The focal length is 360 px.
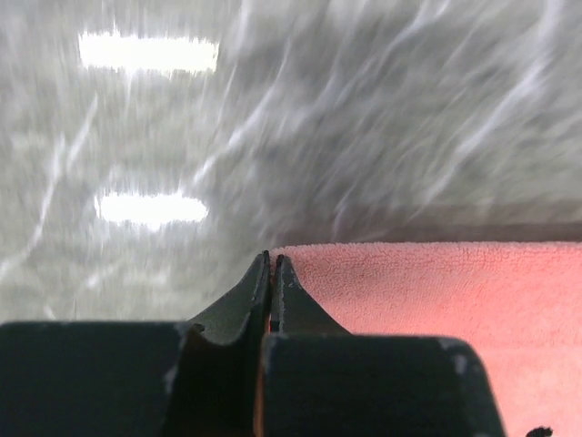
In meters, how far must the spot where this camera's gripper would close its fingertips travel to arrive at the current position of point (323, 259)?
0.028

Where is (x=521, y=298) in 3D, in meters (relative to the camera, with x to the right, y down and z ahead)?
(0.120, 0.040, 0.183)

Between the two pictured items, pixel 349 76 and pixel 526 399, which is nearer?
pixel 349 76

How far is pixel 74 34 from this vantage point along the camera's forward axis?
12.9 cm

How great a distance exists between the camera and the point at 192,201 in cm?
15.7

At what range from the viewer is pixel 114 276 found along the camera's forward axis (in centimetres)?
16.7

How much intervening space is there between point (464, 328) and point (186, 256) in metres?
0.147

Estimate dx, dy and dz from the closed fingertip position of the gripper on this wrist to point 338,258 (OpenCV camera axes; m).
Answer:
(0.029, 0.000, 0.018)

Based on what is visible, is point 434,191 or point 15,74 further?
point 434,191

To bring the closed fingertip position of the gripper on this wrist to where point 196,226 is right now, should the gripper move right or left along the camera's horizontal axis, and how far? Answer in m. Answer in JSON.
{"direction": "left", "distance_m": 0.036}

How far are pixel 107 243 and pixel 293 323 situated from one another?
0.385 feet

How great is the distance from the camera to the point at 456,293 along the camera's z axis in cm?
17.8

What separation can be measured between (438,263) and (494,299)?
0.040 m

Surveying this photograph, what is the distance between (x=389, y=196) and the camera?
0.165 m

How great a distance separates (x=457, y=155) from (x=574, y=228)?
0.264ft

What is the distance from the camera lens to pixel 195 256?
6.58 inches

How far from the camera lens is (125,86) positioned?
0.137m

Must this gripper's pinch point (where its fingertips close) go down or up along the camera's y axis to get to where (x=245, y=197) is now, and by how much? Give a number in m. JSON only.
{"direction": "up", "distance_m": 0.028}

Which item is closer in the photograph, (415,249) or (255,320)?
(255,320)

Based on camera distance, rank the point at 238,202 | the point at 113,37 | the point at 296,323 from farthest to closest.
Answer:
the point at 238,202 → the point at 113,37 → the point at 296,323

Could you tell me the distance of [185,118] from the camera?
14.4cm

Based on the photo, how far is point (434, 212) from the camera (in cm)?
17.0

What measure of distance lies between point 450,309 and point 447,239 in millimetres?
37

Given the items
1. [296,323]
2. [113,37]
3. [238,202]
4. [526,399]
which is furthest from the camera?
[526,399]

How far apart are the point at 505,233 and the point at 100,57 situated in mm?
198

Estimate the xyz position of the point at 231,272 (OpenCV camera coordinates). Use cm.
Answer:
(-2.8, 2.5, 17.2)

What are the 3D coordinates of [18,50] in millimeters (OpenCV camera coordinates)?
(-100, -62, 129)
